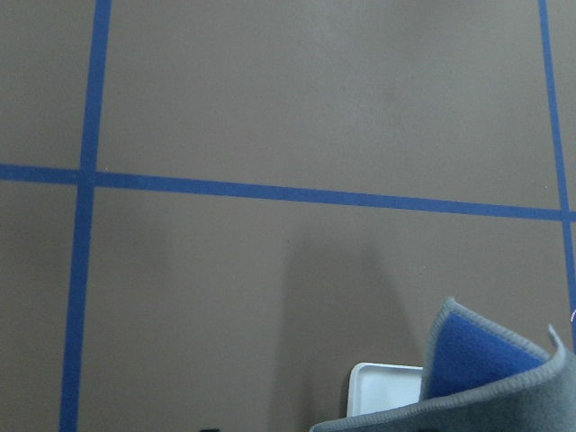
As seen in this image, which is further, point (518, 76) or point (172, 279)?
point (518, 76)

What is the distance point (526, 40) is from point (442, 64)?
0.106 meters

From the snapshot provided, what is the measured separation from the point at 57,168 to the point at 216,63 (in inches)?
5.26

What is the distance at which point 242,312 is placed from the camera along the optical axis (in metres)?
0.290

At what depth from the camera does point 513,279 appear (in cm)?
35.7

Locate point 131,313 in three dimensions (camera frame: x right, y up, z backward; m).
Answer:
(-0.101, -0.062, -0.271)

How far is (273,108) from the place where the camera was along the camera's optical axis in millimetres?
319

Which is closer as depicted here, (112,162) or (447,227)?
(112,162)

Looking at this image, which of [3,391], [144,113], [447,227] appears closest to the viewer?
[3,391]

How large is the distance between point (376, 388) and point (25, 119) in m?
0.304

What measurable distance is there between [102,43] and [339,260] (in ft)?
0.751

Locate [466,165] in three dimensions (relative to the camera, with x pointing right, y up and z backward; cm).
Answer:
(15.4, 4.6, -36.2)

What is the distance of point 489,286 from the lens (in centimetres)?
34.9

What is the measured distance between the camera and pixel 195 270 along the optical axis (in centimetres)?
28.6

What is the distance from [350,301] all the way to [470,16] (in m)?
0.288

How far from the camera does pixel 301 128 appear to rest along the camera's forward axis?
32.4cm

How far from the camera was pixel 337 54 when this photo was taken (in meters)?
0.342

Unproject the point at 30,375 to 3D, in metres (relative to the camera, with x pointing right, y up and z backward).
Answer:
(-0.155, -0.094, -0.250)

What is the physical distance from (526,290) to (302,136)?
23.4cm

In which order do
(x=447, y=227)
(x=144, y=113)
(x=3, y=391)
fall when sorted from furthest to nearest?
(x=447, y=227)
(x=144, y=113)
(x=3, y=391)

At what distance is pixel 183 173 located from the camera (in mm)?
293

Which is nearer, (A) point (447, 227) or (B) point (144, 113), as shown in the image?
(B) point (144, 113)

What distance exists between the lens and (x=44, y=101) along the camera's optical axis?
274 mm
